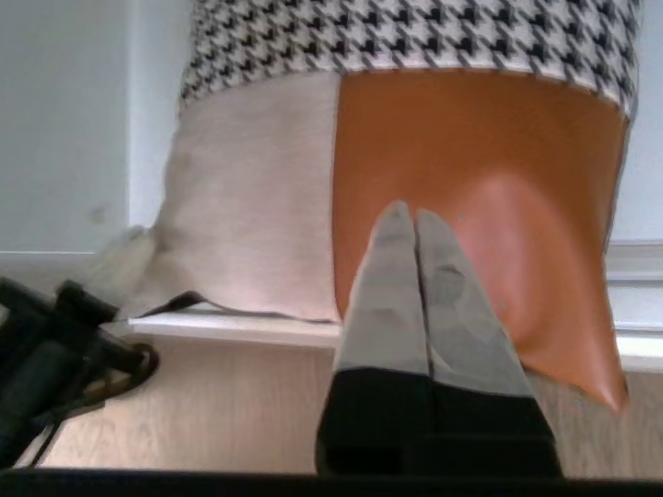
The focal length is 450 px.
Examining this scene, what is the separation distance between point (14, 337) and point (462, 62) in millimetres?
355

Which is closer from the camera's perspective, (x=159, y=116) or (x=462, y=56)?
(x=462, y=56)

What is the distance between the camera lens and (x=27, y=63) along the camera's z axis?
1.587 feet

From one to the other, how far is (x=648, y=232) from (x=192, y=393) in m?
0.585

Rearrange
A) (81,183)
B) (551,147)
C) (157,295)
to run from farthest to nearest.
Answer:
(81,183) → (157,295) → (551,147)

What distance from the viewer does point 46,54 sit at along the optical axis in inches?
19.65

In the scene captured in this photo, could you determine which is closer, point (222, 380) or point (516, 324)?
point (516, 324)

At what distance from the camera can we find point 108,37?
55.8 centimetres

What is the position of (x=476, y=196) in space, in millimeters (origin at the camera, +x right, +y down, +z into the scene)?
(89, -32, 265)

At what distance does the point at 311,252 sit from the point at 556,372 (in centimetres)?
18.5

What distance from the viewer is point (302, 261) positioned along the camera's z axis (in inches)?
13.24

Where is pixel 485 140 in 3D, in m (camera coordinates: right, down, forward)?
(0.094, -0.066, 0.263)

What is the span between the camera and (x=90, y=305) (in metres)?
0.351

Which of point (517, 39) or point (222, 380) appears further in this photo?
point (222, 380)

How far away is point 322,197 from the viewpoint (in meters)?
0.319

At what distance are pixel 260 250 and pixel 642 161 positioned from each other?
304mm

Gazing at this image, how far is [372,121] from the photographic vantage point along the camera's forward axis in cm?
29.9

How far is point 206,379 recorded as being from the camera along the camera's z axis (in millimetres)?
629

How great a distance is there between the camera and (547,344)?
0.272 m

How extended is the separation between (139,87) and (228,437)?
474 mm

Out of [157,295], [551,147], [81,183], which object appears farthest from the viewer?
[81,183]

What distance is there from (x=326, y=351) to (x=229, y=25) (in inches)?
14.32

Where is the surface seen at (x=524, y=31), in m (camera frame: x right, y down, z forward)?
(0.119, -0.134, 0.263)
